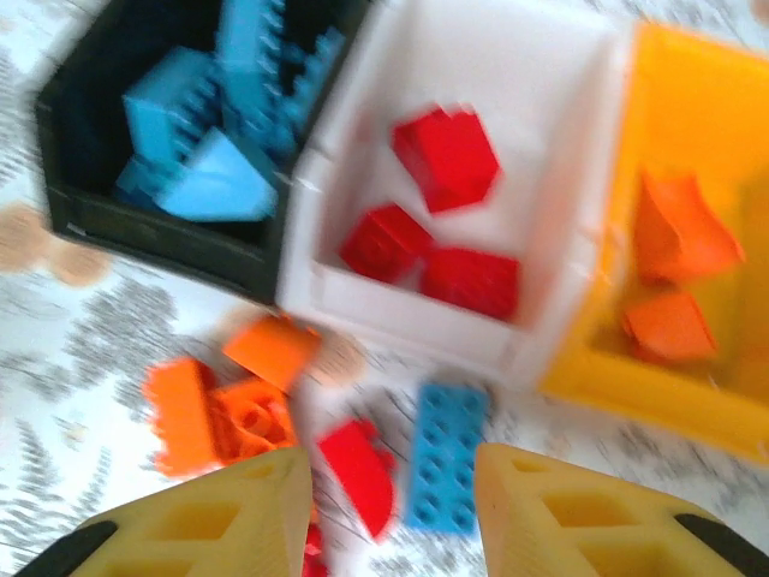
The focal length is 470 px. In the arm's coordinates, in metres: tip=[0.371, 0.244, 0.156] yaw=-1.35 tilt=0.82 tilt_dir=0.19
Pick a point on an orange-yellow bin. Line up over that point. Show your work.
Orange-yellow bin: at (698, 95)
Where the gripper would land: (381, 472)
Gap right in the picture ≈ 0.167 m
Gap up in the picture ≈ 0.181 m
Picture right, in the arm's axes = (cos(yaw), sin(yaw)) = (cos(-1.35), sin(-1.35)) = (0.219, -0.976)
Picture up, in the arm's axes = (-sin(yaw), cos(yaw)) = (0.976, 0.219)
Move = gap right × picture right + gap up × picture up = 0.167 × (0.219, -0.976) + 0.181 × (0.976, 0.219) = (0.213, -0.123) m
Goal = tip + move = (0.371, 0.244) + (0.213, -0.123) = (0.584, 0.121) m
Length of the move = √(0.213² + (-0.123)²) = 0.246 m
Lined up before the move (within 0.02 m)? 0.246 ≥ 0.02, so no
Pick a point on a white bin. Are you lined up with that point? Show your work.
White bin: at (541, 66)
Where the gripper would land: (381, 472)
Gap right in the picture ≈ 0.088 m
Gap up in the picture ≈ 0.205 m
Picture right, in the arm's axes = (cos(yaw), sin(yaw)) = (cos(-1.35), sin(-1.35)) = (0.219, -0.976)
Picture up, in the arm's axes = (-sin(yaw), cos(yaw)) = (0.976, 0.219)
Move = gap right × picture right + gap up × picture up = 0.088 × (0.219, -0.976) + 0.205 × (0.976, 0.219) = (0.219, -0.041) m
Goal = tip + move = (0.371, 0.244) + (0.219, -0.041) = (0.590, 0.203) m
Length of the move = √(0.219² + (-0.041)²) = 0.223 m
Lined up (within 0.02 m)? 0.223 ≥ 0.02, so no
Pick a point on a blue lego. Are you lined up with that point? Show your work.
Blue lego: at (452, 411)
Where the gripper would land: (381, 472)
Gap right in the picture ≈ 0.032 m
Gap up in the picture ≈ 0.026 m
Picture right, in the arm's axes = (cos(yaw), sin(yaw)) = (cos(-1.35), sin(-1.35)) = (0.219, -0.976)
Picture up, in the arm's axes = (-sin(yaw), cos(yaw)) = (0.976, 0.219)
Move = gap right × picture right + gap up × picture up = 0.032 × (0.219, -0.976) + 0.026 × (0.976, 0.219) = (0.032, -0.026) m
Goal = tip + move = (0.371, 0.244) + (0.032, -0.026) = (0.403, 0.218) m
Length of the move = √(0.032² + (-0.026)²) = 0.041 m
Lined up (within 0.02 m)? 0.041 ≥ 0.02, so no
